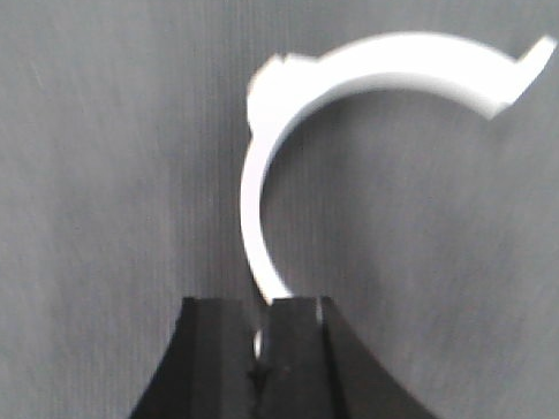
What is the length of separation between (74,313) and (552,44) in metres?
0.214

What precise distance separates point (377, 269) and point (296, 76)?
80 millimetres

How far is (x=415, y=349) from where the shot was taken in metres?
0.217

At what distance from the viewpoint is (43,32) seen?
0.235 metres

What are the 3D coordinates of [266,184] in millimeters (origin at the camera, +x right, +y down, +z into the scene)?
(-5, -10, 226)

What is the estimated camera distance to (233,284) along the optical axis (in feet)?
0.714

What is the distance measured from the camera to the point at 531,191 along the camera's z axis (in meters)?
0.222

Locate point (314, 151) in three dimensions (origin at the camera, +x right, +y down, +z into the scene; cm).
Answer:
(1.4, -2.3, 22.7)

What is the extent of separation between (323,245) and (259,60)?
0.080 m

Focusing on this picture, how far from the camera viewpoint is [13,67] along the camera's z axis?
0.765ft

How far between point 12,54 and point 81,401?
14.3cm

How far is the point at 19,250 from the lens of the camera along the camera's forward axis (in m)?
0.221

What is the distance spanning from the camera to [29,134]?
22.8 centimetres

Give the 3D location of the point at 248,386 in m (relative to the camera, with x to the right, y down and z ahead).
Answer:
(-0.005, 0.026, 0.086)

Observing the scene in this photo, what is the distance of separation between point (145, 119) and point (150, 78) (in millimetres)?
17

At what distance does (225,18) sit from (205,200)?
0.253ft

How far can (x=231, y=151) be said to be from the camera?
0.739 ft

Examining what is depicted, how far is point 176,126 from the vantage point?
0.227 meters
